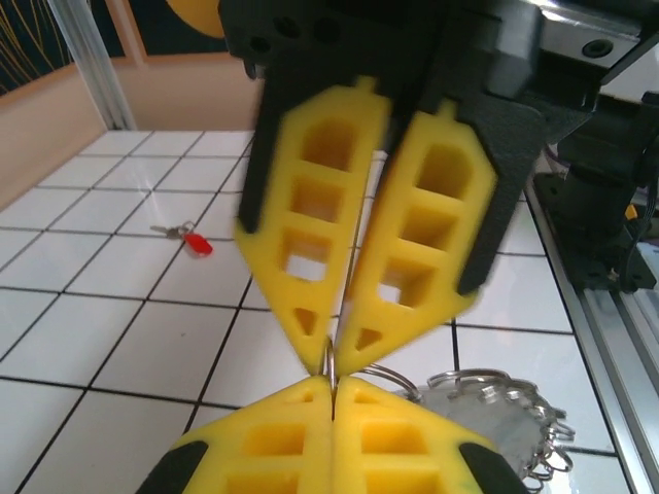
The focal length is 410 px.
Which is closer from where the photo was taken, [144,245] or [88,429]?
[88,429]

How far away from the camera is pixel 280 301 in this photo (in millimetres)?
88

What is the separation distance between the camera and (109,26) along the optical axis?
71.3cm

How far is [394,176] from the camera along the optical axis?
0.09 meters

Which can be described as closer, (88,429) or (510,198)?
(510,198)

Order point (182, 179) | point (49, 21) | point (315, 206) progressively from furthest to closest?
1. point (49, 21)
2. point (182, 179)
3. point (315, 206)

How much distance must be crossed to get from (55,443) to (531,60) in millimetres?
378

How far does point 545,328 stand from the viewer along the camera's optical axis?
0.35 m

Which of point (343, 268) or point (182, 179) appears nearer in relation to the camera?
point (343, 268)

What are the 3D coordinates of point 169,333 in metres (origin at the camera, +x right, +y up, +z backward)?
(-0.146, -0.078, -0.374)

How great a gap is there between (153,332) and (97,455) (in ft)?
0.36

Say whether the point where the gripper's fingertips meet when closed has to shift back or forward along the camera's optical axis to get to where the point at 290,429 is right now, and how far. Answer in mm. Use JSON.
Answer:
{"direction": "back", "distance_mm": 22}

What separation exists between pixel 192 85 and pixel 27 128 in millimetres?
276

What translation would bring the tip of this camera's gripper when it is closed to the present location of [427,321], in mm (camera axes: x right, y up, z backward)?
(20, 18, 5)

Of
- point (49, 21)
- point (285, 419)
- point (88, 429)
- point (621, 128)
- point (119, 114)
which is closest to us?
point (285, 419)

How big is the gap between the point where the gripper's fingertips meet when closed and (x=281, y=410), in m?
0.02

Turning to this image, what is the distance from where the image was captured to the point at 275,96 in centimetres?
8.3

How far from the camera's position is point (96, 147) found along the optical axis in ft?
2.30

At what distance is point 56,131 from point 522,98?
0.81 meters

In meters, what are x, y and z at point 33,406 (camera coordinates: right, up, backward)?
(-0.239, -0.127, -0.328)

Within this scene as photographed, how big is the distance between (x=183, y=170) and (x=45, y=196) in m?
0.20

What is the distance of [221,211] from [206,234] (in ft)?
0.15

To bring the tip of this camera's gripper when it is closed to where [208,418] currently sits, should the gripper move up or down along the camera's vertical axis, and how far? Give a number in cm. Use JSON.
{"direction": "down", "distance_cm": 9.5}

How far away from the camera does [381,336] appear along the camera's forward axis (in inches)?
3.54

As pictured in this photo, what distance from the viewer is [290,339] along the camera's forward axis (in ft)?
0.30

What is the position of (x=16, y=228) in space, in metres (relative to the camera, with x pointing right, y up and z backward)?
(-0.406, 0.027, -0.527)

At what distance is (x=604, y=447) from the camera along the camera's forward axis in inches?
10.69
